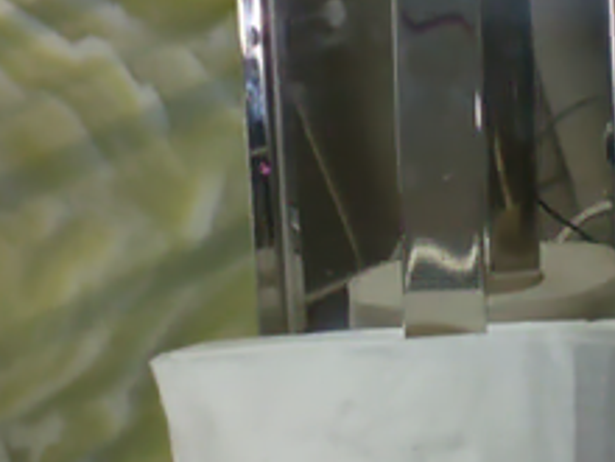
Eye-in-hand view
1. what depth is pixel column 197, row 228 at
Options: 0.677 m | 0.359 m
0.359 m
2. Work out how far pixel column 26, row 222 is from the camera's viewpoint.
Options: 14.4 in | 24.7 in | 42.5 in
14.4 in
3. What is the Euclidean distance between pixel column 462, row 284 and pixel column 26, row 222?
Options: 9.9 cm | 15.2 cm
15.2 cm
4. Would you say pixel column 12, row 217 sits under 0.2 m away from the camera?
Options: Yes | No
No
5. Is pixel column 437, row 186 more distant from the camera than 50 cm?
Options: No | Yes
No
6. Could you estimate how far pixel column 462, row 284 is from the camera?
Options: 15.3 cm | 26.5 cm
26.5 cm
